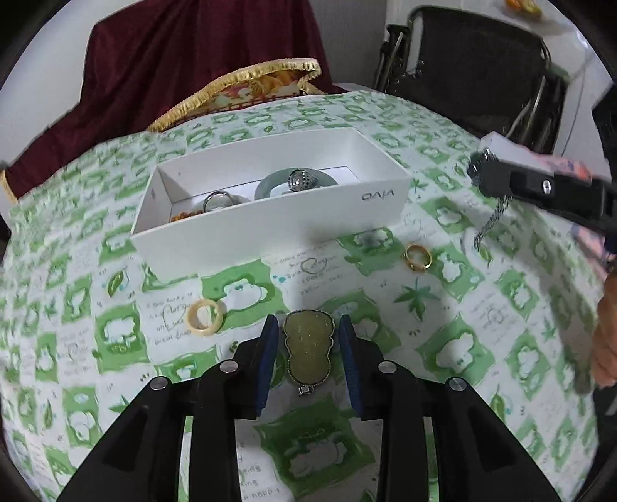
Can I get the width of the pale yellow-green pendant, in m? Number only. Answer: 0.021
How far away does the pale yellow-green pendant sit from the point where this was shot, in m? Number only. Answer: 0.124
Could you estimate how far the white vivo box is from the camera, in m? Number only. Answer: 0.130
